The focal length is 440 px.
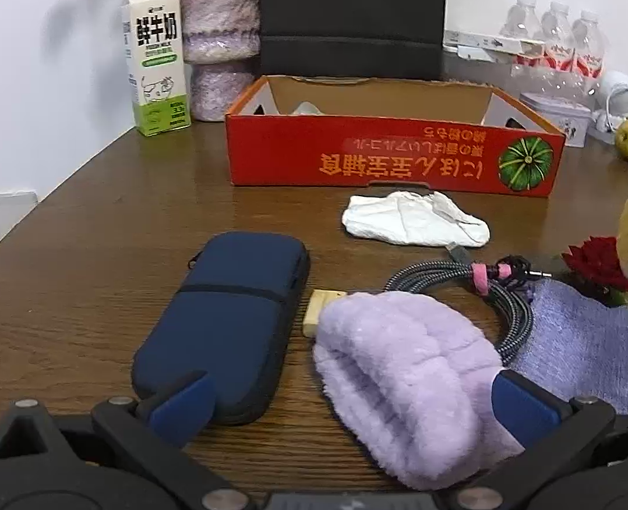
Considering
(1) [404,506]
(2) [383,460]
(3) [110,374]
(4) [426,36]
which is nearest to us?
(1) [404,506]

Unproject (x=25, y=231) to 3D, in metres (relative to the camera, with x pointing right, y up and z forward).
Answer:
(-0.283, 0.025, 0.358)

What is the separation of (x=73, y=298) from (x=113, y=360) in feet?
0.254

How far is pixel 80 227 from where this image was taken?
1.178 ft

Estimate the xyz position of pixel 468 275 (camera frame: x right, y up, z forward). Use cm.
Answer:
(9.7, -1.3, 26.3)

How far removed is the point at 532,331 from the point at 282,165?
26.3cm

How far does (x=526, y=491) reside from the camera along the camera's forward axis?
2.24 inches

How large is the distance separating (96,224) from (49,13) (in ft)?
1.936

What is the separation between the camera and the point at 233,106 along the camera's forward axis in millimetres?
398

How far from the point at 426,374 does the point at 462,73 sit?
552 millimetres

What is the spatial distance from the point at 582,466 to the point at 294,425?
0.469 ft

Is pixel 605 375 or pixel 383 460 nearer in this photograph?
pixel 383 460

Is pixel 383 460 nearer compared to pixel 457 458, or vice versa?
pixel 457 458

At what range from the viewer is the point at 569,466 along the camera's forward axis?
0.064 metres

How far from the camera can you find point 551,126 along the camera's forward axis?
383 mm

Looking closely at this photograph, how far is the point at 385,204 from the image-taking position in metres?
0.355

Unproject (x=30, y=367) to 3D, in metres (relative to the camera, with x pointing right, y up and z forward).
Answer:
(-0.174, -0.066, 0.217)

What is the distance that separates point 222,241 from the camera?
10.87 inches

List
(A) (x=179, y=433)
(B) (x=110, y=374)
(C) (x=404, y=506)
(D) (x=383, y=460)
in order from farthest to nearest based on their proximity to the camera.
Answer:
(B) (x=110, y=374), (D) (x=383, y=460), (A) (x=179, y=433), (C) (x=404, y=506)

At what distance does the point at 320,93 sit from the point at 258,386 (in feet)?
1.568

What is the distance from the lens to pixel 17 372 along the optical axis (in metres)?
0.212

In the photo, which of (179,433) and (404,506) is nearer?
(404,506)

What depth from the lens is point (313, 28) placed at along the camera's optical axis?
21.43 inches
